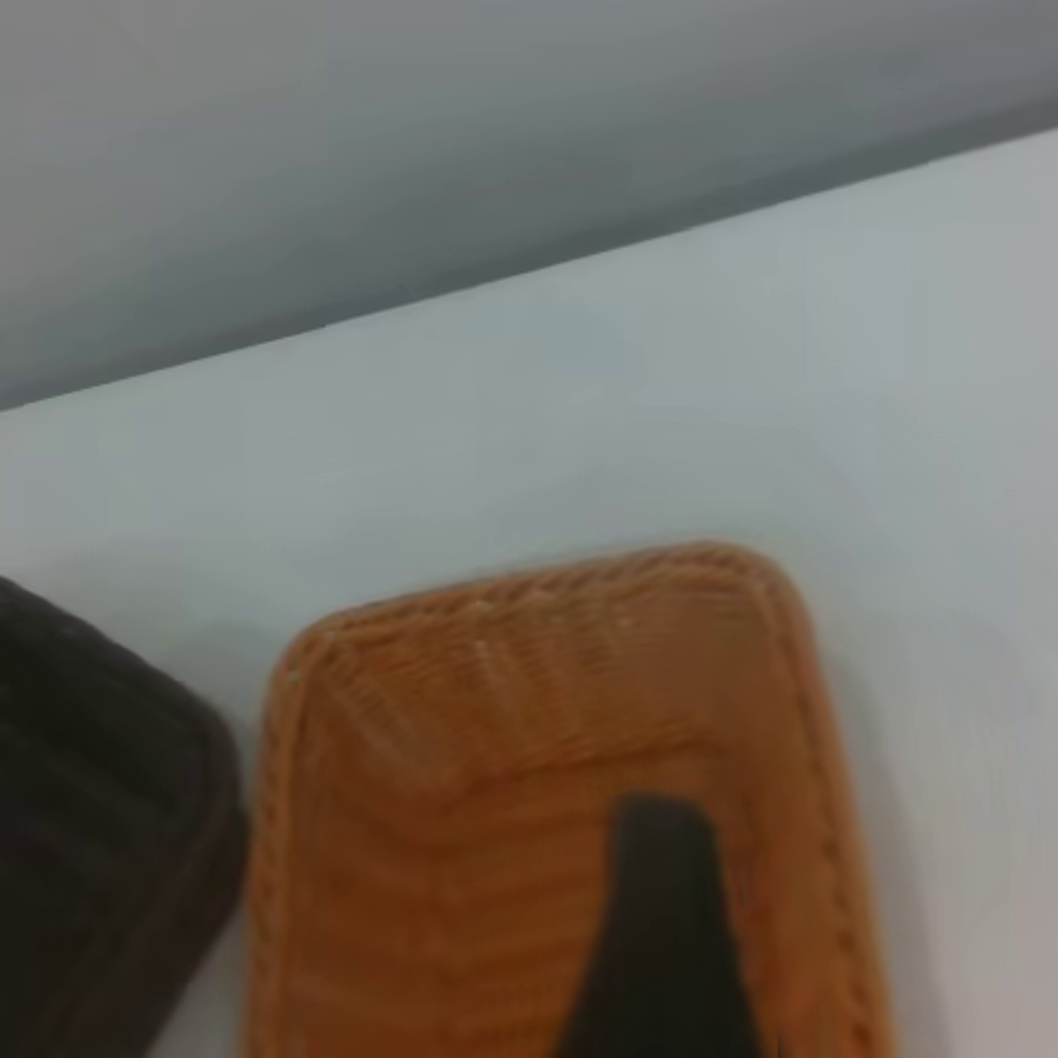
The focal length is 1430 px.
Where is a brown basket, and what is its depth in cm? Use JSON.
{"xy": [463, 729], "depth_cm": 56.1}
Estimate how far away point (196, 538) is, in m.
0.696
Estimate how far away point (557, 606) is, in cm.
51.6
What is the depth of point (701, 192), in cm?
76.1
